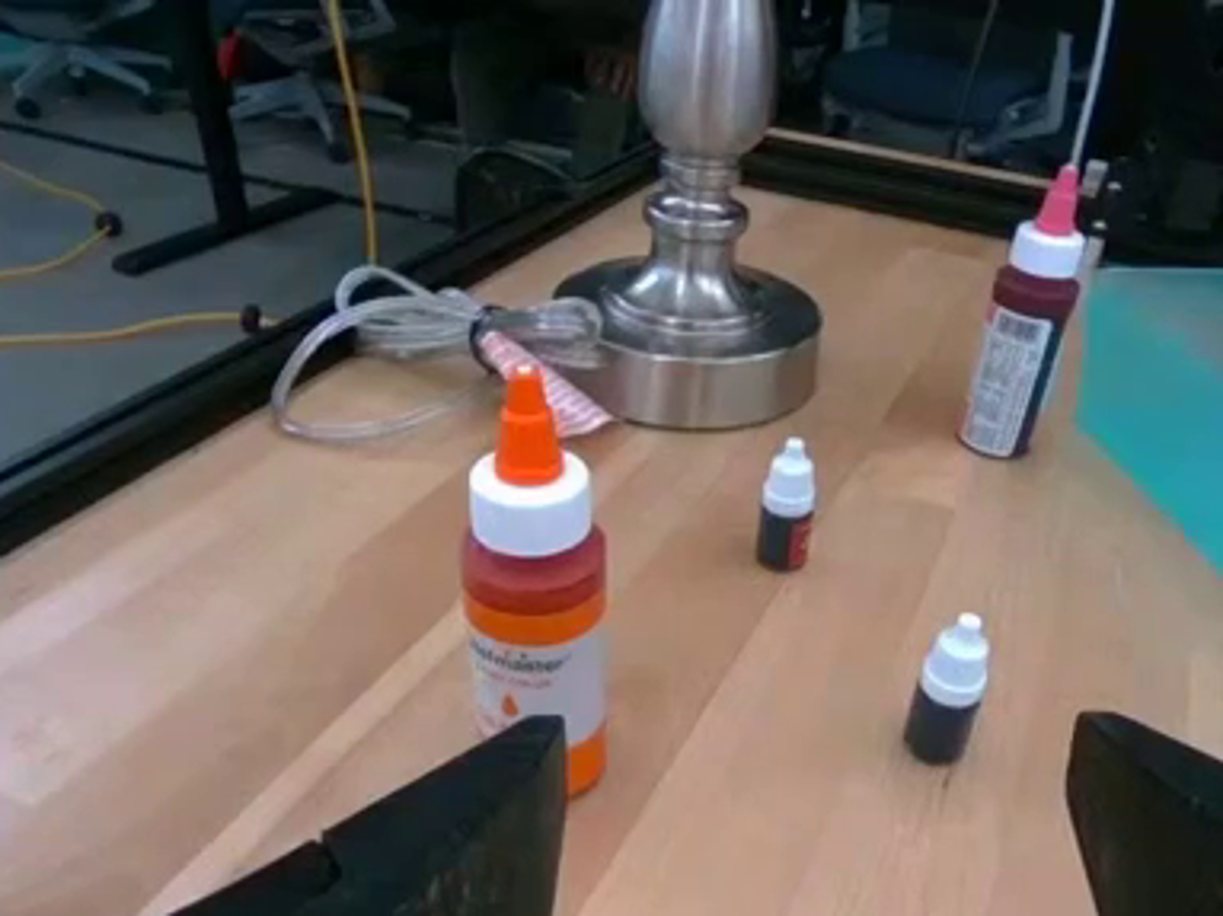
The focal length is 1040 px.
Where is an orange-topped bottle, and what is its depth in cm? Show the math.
Position in the image: (538, 540)
Opposite edges: (464, 580), (605, 580)
Size in the image = 605 - 464 = 141 px
Real size ~ 3.3 cm
Depth = focal length * real size / size in the image = 1040 * 3.3 / 141 = 24.3 cm
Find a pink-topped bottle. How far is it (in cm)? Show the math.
Position in the image: (1039, 276)
Opposite edges: (988, 455), (1071, 167)
Size in the image = sqrt((1071 - 988)**2 + (455 - 167)**2) = 300 px
Real size ~ 12.0 cm
Depth = focal length * real size / size in the image = 1040 * 12.0 / 300 = 41.6 cm
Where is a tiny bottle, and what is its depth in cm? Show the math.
Position in the image: (793, 473)
Opposite edges: (779, 570), (797, 437)
Size in the image = sqrt((797 - 779)**2 + (570 - 437)**2) = 134 px
Real size ~ 4.9 cm
Depth = focal length * real size / size in the image = 1040 * 4.9 / 134 = 38.0 cm
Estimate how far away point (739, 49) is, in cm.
40.4
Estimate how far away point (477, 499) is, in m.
0.233
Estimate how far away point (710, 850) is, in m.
0.275
